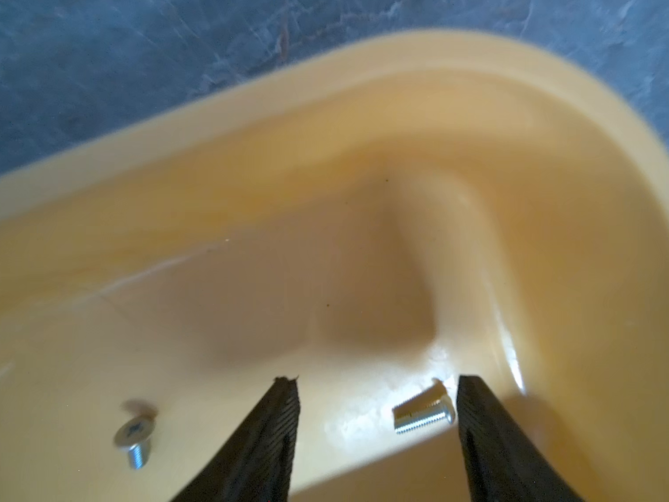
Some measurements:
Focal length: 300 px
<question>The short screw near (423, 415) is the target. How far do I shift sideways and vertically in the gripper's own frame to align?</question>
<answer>20 mm right; 27 mm down</answer>
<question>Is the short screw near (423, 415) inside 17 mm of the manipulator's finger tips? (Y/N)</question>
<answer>N</answer>
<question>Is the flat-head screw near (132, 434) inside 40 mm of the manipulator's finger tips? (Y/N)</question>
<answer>N</answer>
